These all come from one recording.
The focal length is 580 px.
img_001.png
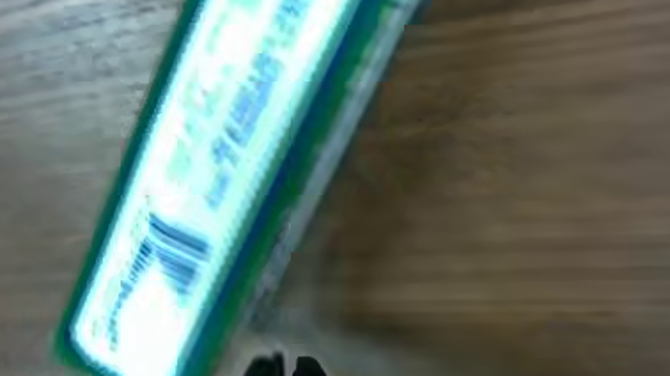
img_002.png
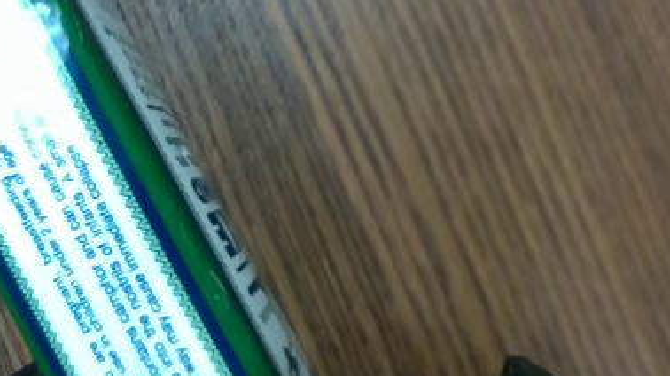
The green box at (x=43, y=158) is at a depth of 2.5 in.
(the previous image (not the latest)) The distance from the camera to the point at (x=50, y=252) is 4.9 in.
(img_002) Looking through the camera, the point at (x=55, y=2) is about 2.5 in away.
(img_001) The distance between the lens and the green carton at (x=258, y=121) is 3.2 in.
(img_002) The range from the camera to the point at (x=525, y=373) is 3.5 in.
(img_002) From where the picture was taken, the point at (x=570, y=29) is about 4.2 in away.
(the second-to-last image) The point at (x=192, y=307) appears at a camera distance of 3.6 in.
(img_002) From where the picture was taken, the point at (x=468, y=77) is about 4.1 in away.
